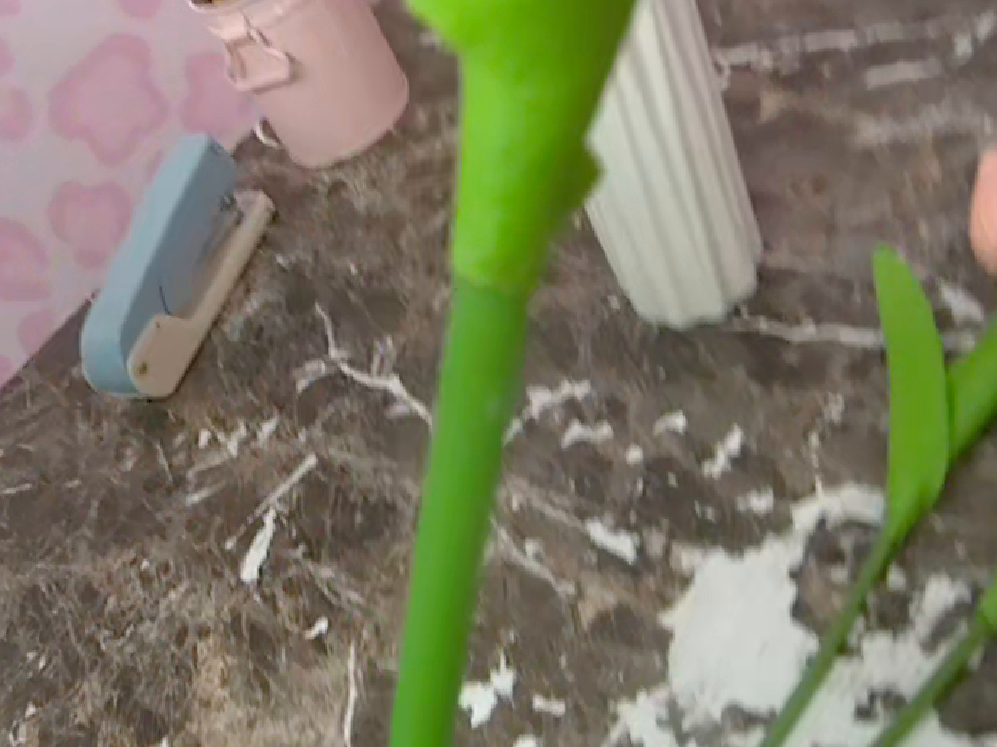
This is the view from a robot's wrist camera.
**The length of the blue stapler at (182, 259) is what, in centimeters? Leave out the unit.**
14.7

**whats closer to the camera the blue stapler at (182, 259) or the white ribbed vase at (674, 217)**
white ribbed vase

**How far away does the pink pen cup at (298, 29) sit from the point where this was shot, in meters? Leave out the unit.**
0.554

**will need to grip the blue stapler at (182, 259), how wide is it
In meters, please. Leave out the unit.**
0.064

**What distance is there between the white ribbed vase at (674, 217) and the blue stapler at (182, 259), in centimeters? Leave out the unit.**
28.9

